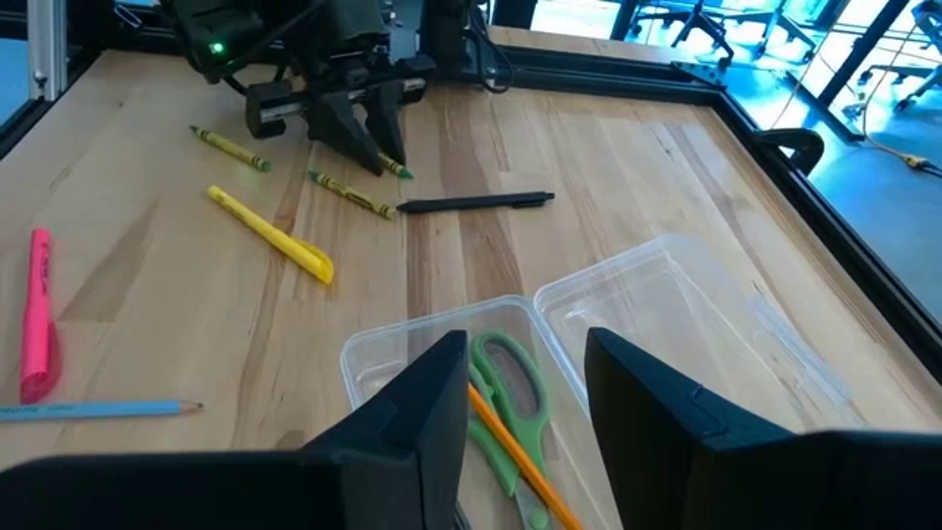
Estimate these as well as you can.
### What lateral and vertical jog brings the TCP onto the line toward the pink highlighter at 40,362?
25.5 cm left, then 8.5 cm down

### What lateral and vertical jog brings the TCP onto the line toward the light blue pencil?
20.7 cm left, then 10.8 cm down

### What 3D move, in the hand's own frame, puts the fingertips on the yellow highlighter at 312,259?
13.1 cm left, then 5.8 cm down, then 22.8 cm forward

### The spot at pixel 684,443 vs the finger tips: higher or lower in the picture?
lower

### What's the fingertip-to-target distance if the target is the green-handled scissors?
21.2 cm

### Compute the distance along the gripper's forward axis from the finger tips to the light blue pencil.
12.0 cm

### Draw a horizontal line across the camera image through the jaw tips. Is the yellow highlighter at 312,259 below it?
no

